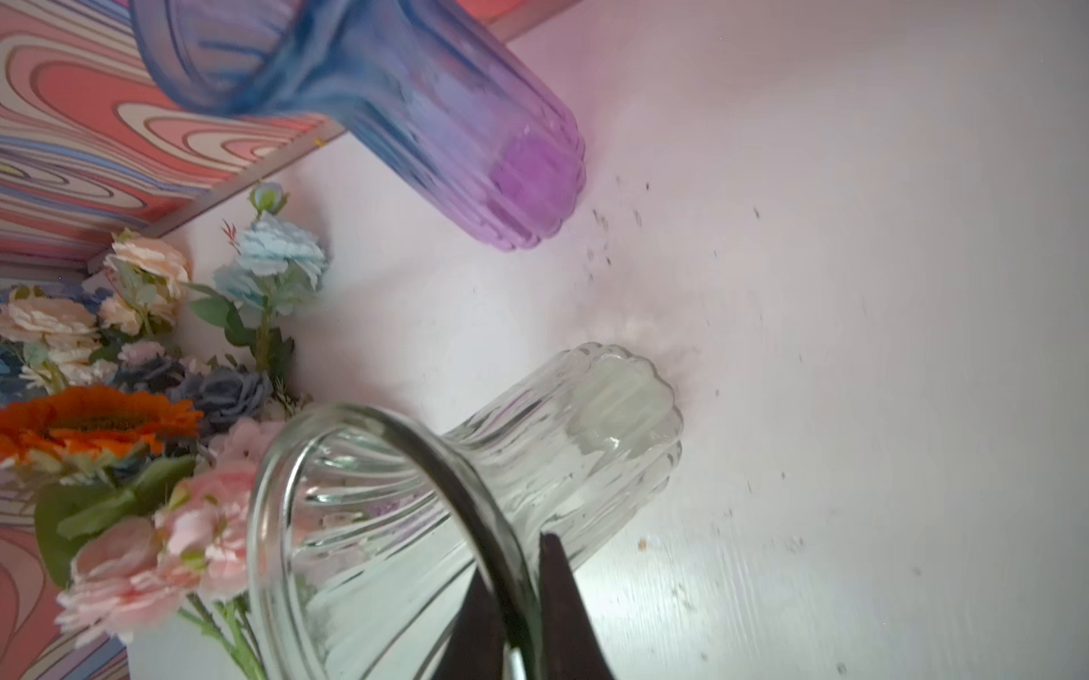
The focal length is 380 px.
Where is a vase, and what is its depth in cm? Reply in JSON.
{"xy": [399, 67], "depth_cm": 13.3}
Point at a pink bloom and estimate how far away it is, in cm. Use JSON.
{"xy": [126, 591], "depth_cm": 23.8}
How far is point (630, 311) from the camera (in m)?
0.28
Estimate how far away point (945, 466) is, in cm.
21.2
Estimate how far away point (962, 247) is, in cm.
20.8
